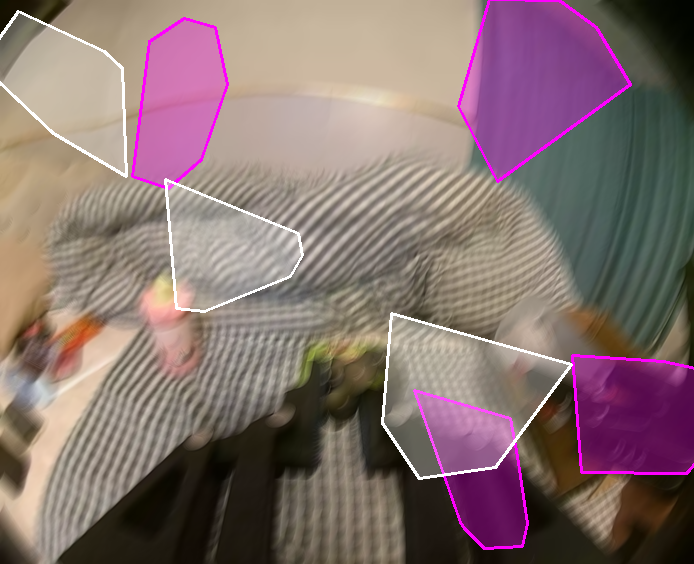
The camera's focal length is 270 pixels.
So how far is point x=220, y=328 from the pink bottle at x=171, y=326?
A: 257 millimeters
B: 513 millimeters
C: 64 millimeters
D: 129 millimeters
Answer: D
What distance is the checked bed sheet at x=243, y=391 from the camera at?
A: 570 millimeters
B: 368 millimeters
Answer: B
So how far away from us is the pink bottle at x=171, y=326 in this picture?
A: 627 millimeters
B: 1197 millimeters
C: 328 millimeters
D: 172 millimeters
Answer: C
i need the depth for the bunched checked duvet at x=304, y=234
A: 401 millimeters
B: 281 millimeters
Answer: A
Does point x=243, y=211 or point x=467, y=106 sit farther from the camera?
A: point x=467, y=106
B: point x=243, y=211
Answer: A
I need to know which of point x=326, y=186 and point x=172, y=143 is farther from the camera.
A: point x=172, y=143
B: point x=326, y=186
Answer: A
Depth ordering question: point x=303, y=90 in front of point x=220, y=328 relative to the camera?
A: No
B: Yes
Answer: A
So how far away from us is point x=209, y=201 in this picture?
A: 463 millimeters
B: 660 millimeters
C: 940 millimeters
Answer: A
